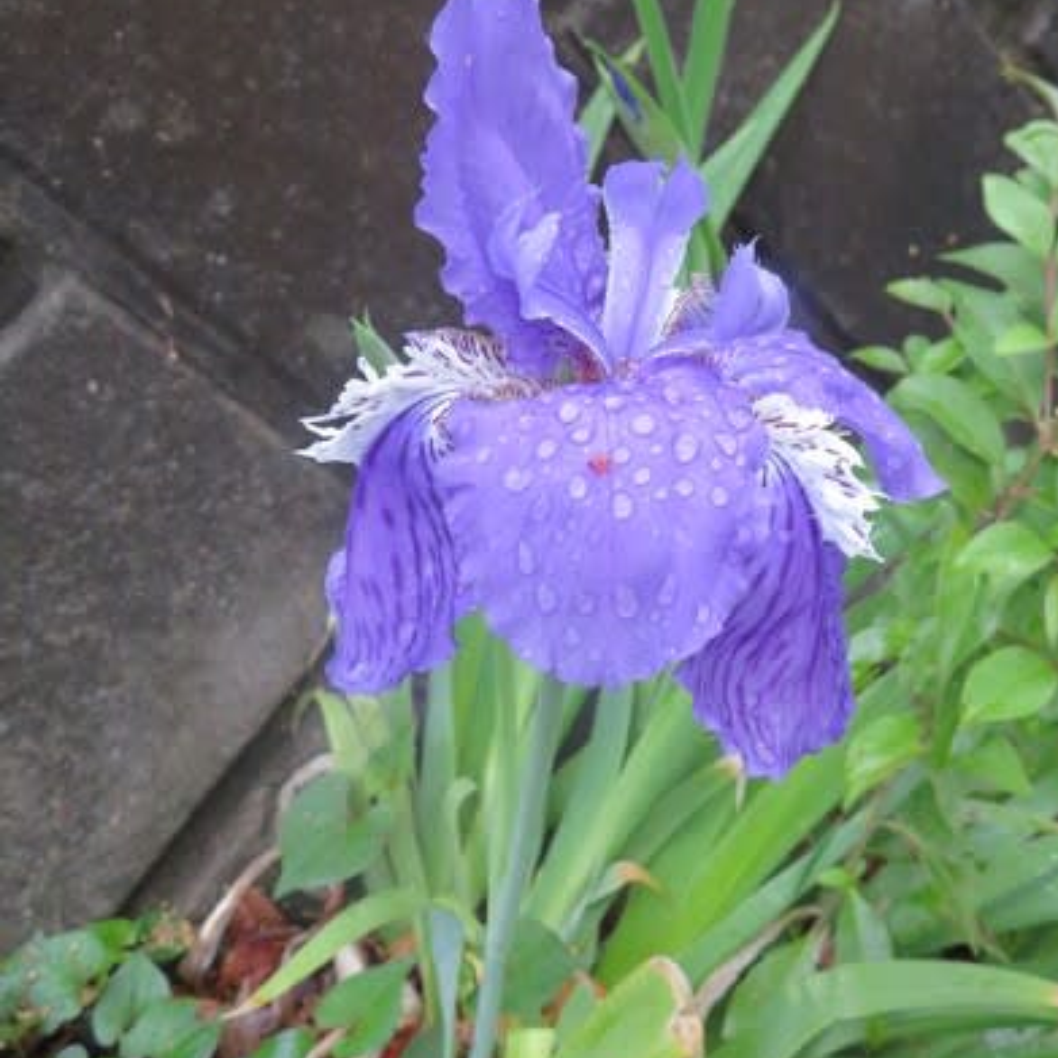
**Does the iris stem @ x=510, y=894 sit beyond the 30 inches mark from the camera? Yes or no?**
No.

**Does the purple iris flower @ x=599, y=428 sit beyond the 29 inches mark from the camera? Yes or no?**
No.

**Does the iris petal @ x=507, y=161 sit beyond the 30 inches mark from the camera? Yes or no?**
No.

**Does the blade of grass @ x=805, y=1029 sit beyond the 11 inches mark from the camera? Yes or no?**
Yes.

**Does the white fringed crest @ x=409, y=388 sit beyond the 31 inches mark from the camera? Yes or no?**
No.

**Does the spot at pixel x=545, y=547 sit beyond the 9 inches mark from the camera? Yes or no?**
Yes.

